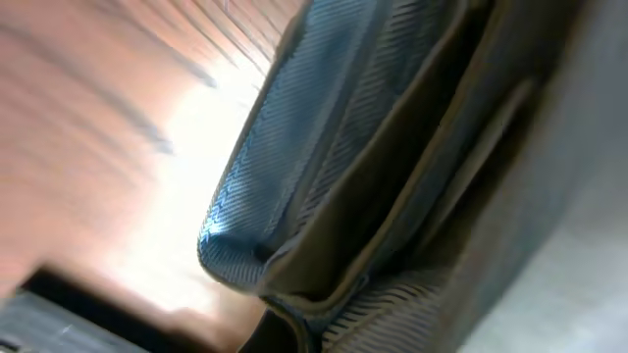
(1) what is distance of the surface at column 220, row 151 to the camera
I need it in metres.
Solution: roughly 0.178 metres
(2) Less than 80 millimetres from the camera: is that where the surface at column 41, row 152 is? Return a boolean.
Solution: false
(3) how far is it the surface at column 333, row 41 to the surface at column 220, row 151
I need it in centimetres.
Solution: roughly 8.6 centimetres
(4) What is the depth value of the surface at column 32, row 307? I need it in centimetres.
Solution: roughly 22.3 centimetres
